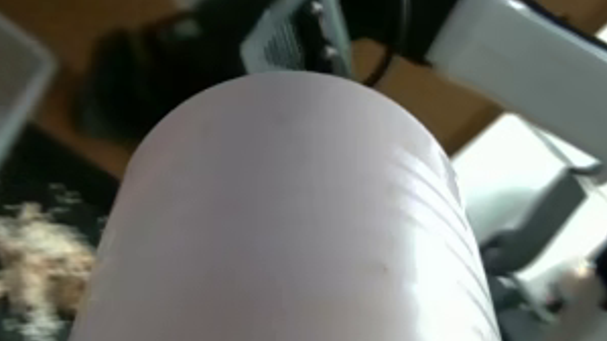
<question>quick q: point column 277, row 157 under 5 cm from the cam?</question>
<answer>No</answer>
<question>Does the camera see point column 19, row 149 at a greater distance than point column 413, row 291?</question>
<answer>Yes</answer>
<question>From this vantage point, how far off is point column 469, row 323? Use a full sentence.</question>
<answer>Relative to the camera, point column 469, row 323 sits at a depth of 8.3 cm.</answer>
<question>Point column 31, row 246 closer than point column 425, row 240?</question>
<answer>No</answer>
<question>How far from the camera would you say point column 569, row 187 is? Use a full sentence.</question>
<answer>Along the camera's viewing axis, point column 569, row 187 is 240.4 cm out.</answer>
<question>Not the pixel distance, the real one: how far is point column 31, row 246 from point column 19, row 149? Use a full sentence.</question>
<answer>The actual distance between point column 31, row 246 and point column 19, row 149 is close to 13.2 cm.</answer>
